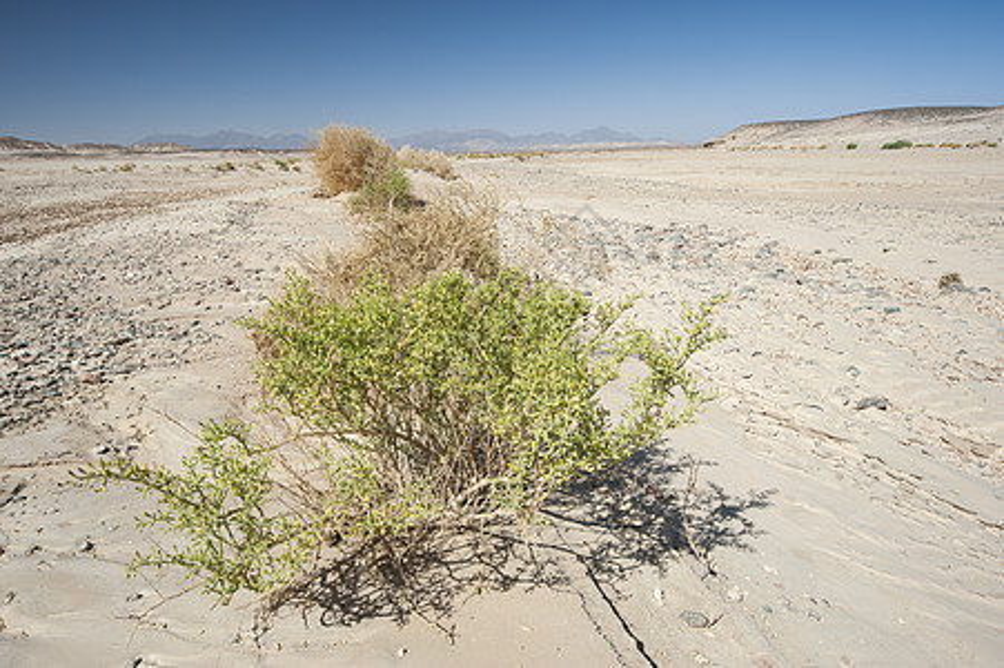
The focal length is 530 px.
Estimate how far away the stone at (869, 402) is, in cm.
421.5
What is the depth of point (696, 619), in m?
2.270
